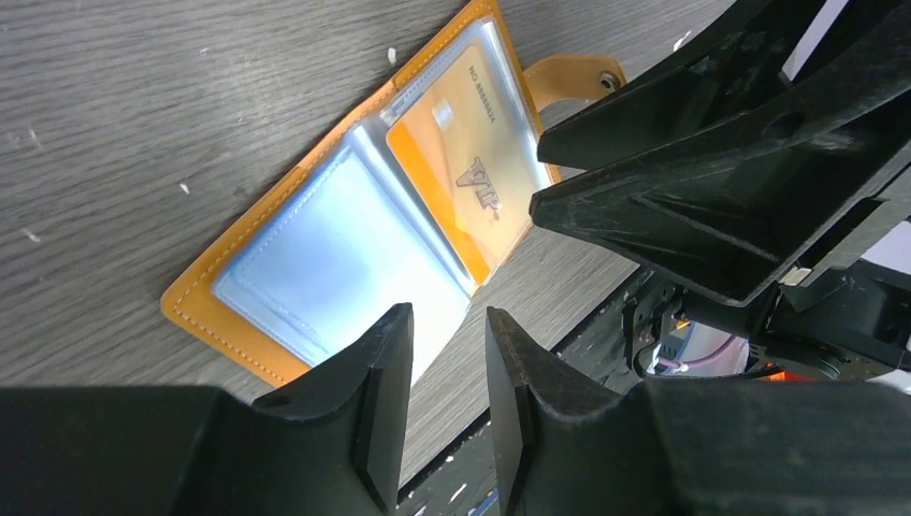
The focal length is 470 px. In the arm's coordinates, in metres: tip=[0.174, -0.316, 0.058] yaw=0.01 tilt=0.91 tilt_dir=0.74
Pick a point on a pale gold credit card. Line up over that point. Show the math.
Pale gold credit card: pixel (453, 140)
Where the gripper would land: (379, 286)
Offset right in the image ≈ 0.035 m
Offset up in the image ≈ 0.052 m
Image right, in the arm's axes = (cos(yaw), sin(yaw)) = (cos(0.01), sin(0.01)) = (1.000, 0.010)
Image up, in the arm's axes = (-sin(yaw), cos(yaw)) = (-0.010, 1.000)
Move = offset right × image right + offset up × image up = 0.035 × (1.000, 0.010) + 0.052 × (-0.010, 1.000) = (0.034, 0.052) m
Target = tip + move = (0.174, -0.316) + (0.034, 0.052) = (0.208, -0.264) m
Length of the move = √(0.034² + 0.052²) = 0.062 m
Lined up already (within 0.02 m)? 0.062 ≥ 0.02, so no
